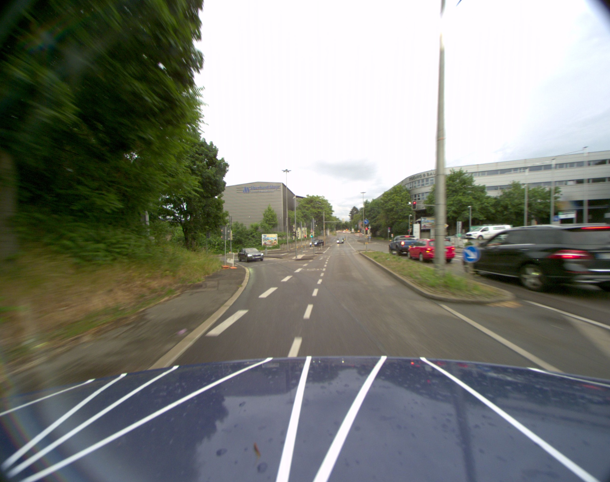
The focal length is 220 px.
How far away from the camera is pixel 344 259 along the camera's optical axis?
61.2ft

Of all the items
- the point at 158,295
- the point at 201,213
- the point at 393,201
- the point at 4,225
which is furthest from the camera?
the point at 393,201

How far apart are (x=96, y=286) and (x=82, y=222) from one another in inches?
176

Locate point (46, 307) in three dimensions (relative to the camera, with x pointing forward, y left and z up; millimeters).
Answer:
(4124, 4709, -1215)

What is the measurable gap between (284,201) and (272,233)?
12.1 metres

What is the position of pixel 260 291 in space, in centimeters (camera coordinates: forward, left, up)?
(824, 164, -189)

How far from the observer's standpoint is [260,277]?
39.9 feet

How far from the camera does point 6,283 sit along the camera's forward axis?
3.66 meters

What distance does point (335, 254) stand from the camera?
2468 cm

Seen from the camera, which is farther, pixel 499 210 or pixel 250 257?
pixel 499 210

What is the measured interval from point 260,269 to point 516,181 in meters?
57.3

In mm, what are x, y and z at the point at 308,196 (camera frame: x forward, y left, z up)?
(71358, -1123, 14278)

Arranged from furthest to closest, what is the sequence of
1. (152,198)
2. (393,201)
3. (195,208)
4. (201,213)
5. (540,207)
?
(393,201), (540,207), (201,213), (195,208), (152,198)

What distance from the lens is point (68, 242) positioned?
6.20 metres

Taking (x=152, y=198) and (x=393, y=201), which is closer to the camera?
(x=152, y=198)

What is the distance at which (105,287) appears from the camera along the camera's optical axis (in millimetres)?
5372

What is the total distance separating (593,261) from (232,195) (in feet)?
205

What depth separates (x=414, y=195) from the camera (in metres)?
58.9

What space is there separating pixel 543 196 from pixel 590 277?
55.0m

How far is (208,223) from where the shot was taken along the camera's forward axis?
1060 inches

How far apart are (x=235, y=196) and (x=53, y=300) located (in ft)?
193

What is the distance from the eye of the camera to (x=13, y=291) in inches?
151

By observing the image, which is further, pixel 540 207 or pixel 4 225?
pixel 540 207
